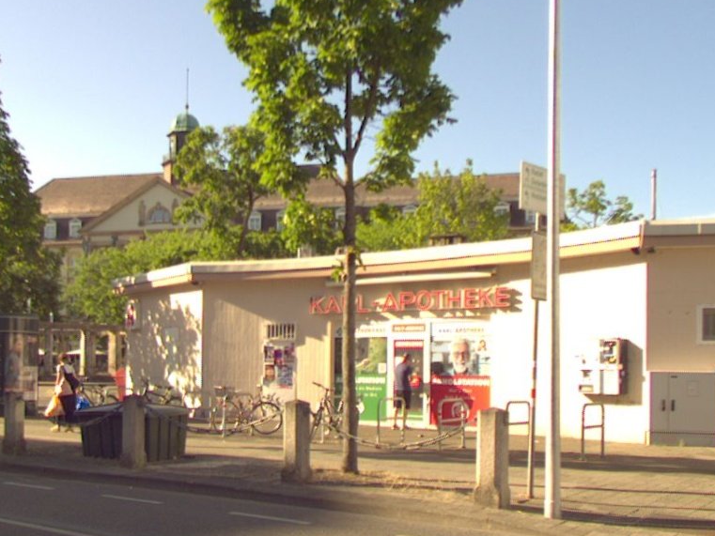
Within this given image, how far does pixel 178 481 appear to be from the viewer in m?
11.6

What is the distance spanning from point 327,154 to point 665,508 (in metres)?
5.55

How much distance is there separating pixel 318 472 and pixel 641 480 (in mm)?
3925

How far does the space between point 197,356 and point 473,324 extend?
7519 millimetres

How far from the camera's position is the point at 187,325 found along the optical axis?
82.2ft

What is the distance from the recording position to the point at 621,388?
18.5 metres

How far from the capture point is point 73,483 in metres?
11.2

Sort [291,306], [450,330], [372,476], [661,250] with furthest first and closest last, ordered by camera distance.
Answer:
[291,306] > [450,330] > [661,250] > [372,476]

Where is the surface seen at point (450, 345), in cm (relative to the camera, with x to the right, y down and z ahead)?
(205, 173, 2156)

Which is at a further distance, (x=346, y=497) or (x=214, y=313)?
(x=214, y=313)

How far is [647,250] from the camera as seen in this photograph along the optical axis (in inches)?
725

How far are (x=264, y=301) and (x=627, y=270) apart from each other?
917cm

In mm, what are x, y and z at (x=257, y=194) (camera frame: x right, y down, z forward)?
(-3735, -2613, 34903)

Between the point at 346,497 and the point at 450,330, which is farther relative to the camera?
the point at 450,330

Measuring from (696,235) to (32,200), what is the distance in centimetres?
1241

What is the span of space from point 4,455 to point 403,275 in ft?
35.5

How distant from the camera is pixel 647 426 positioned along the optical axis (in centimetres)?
1805

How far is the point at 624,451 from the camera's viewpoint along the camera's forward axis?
51.4 ft

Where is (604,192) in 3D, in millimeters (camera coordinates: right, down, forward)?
(11555, -3357, 47362)

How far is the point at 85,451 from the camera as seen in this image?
46.6 ft

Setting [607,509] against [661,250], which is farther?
[661,250]

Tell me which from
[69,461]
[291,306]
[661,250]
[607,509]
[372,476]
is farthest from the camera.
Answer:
[291,306]

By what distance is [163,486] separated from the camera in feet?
37.3
